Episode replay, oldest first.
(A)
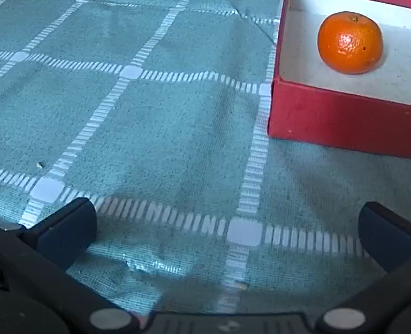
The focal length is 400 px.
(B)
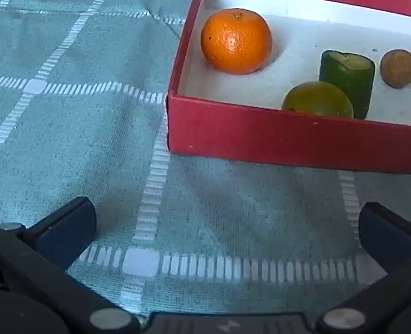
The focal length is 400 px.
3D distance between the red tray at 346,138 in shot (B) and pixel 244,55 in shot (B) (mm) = 85
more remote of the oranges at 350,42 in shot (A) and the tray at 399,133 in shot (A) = oranges
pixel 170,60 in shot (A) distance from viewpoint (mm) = 254
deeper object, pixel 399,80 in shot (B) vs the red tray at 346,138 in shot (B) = pixel 399,80 in shot (B)
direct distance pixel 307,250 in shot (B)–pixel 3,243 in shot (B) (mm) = 114
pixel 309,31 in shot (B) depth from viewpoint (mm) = 291
